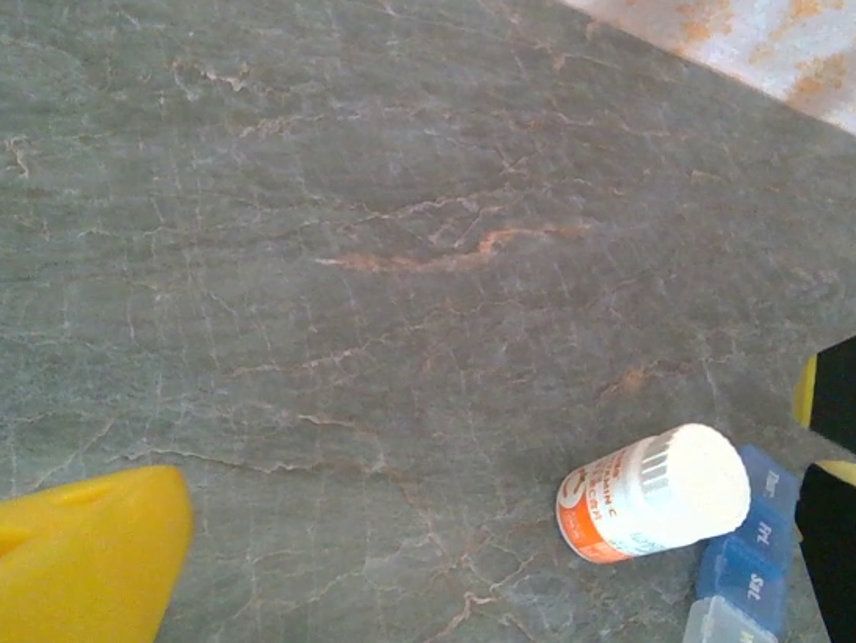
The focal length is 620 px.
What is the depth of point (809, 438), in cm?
39.2
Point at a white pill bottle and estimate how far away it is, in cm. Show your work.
Pixel: (670, 490)
Endpoints: (634, 445), (668, 547)
Span in pixels = √((668 - 634)² + (547 - 445)²) = 108 px
True span ≈ 4.0 cm
Distance = focal length × true span / span in pixels = 620 × 4.0 / 108 = 23.0 cm
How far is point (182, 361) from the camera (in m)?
0.253
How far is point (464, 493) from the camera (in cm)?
27.7
